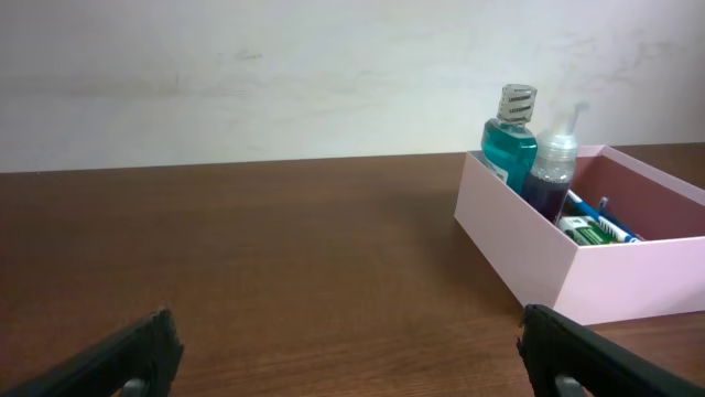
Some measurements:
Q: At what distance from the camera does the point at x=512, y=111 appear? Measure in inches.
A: That's 14.2 in.
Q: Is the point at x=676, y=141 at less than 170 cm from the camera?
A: Yes
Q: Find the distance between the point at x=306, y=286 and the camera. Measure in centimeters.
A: Close to 34.8 cm.
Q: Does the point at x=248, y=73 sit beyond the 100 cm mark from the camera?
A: No
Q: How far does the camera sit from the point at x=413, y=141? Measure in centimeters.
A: Its depth is about 64.6 cm.
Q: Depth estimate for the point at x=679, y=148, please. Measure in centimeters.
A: Estimated at 70.8 cm.
